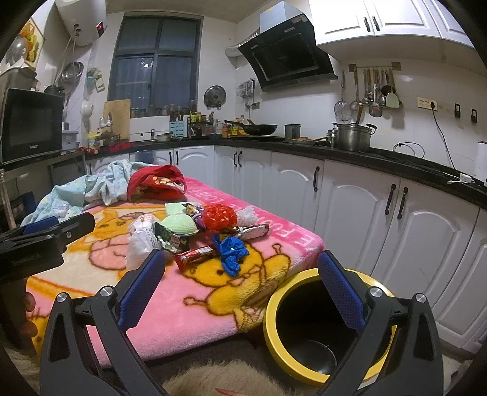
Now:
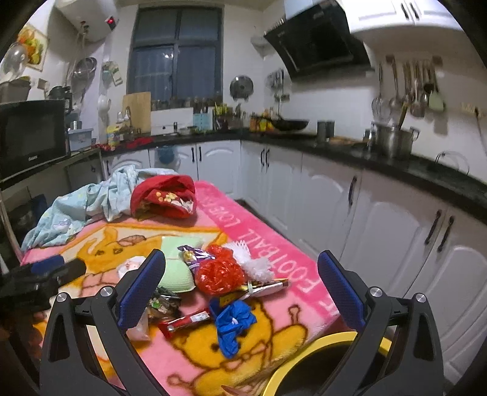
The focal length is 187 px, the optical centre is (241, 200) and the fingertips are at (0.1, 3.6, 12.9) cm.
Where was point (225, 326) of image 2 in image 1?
[227, 251]
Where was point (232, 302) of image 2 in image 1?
[229, 237]
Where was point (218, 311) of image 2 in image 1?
[219, 241]
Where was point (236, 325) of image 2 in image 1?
[235, 251]
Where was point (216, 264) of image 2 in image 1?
[216, 206]
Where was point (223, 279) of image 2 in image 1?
[223, 214]
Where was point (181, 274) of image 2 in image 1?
[187, 222]
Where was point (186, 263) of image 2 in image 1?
[189, 215]
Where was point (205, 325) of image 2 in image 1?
[209, 259]
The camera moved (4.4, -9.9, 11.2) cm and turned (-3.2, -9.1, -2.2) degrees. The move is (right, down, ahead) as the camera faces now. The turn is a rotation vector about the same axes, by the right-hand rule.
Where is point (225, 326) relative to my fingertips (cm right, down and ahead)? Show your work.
Same point in image 1: (227, 251)
Lens distortion: too large to triangulate
Depth by eye ~ 21.3 cm
Right of the camera ~ -2.2 cm
Down from the camera ~ 17.2 cm
Offset = (right, down, depth) - fingertips = (-2.2, 17.2, 21.3) - (0.1, 3.6, 12.9) = (-2.3, 13.6, 8.4) cm
Between the fingers? no
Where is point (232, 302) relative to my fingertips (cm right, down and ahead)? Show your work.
Same point in image 1: (229, 237)
Lens distortion: too large to triangulate
Depth by eye ~ 25.3 cm
Right of the camera ~ -1.3 cm
Down from the camera ~ 15.4 cm
Offset = (right, down, depth) - fingertips = (-1.3, 15.4, 25.3) - (0.1, 3.6, 12.9) = (-1.4, 11.8, 12.4) cm
Between the fingers? no
